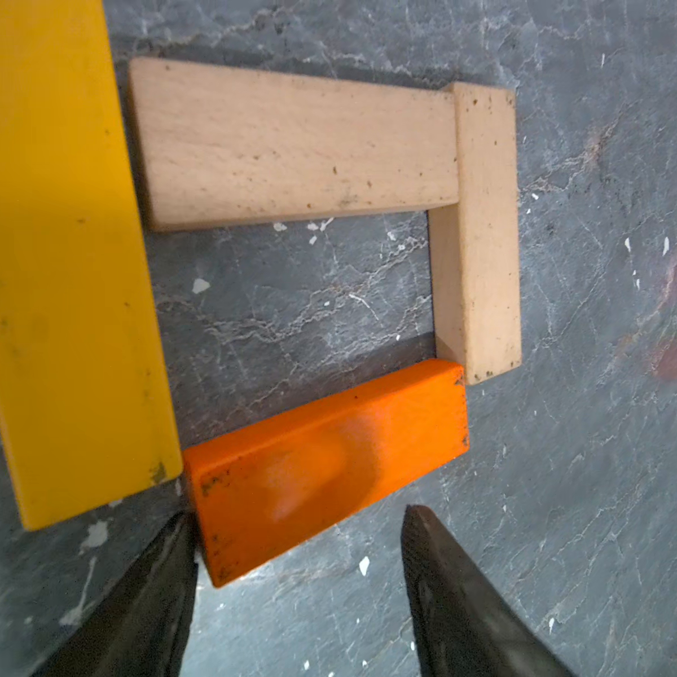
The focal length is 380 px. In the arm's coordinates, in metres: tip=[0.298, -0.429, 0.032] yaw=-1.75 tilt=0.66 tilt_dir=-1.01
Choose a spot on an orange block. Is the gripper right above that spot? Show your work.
Orange block: at (324, 458)
Where the gripper would land: (297, 533)
Gap right in the picture ≈ 0.008 m
Gap up in the picture ≈ 0.017 m
Picture right, in the arm's axes = (cos(yaw), sin(yaw)) = (cos(-1.75), sin(-1.75)) = (-0.178, -0.984)
Picture up, in the arm's axes = (-sin(yaw), cos(yaw)) = (0.984, -0.178)
Move = gap right * picture right + gap up * picture up = 0.008 * (-0.178, -0.984) + 0.017 * (0.984, -0.178) = (0.015, -0.011) m
Goal = tip + move = (0.298, -0.429) + (0.015, -0.011) = (0.313, -0.440) m
Distance to move = sqrt(0.015^2 + (-0.011)^2) = 0.019 m
Lined up (within 0.02 m)? 0.019 < 0.02, so yes
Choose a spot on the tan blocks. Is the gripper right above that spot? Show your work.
Tan blocks: at (288, 146)
Where the gripper would land: (297, 533)
Gap right in the picture ≈ -0.004 m
Gap up in the picture ≈ 0.089 m
Picture right, in the arm's axes = (cos(yaw), sin(yaw)) = (cos(-1.75), sin(-1.75)) = (-0.178, -0.984)
Picture up, in the arm's axes = (-sin(yaw), cos(yaw)) = (0.984, -0.178)
Move = gap right * picture right + gap up * picture up = -0.004 * (-0.178, -0.984) + 0.089 * (0.984, -0.178) = (0.088, -0.012) m
Goal = tip + move = (0.298, -0.429) + (0.088, -0.012) = (0.386, -0.441) m
Distance to move = sqrt(0.088^2 + (-0.012)^2) = 0.089 m
Lined up (within 0.02 m)? 0.089 >= 0.02, so no
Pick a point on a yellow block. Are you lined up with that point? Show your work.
Yellow block: at (37, 264)
Where the gripper would land: (297, 533)
Gap right in the picture ≈ -0.053 m
Gap up in the picture ≈ 0.062 m
Picture right, in the arm's axes = (cos(yaw), sin(yaw)) = (cos(-1.75), sin(-1.75)) = (-0.178, -0.984)
Picture up, in the arm's axes = (-sin(yaw), cos(yaw)) = (0.984, -0.178)
Move = gap right * picture right + gap up * picture up = -0.053 * (-0.178, -0.984) + 0.062 * (0.984, -0.178) = (0.070, 0.041) m
Goal = tip + move = (0.298, -0.429) + (0.070, 0.041) = (0.368, -0.388) m
Distance to move = sqrt(0.070^2 + 0.041^2) = 0.081 m
Lined up (within 0.02 m)? 0.081 >= 0.02, so no
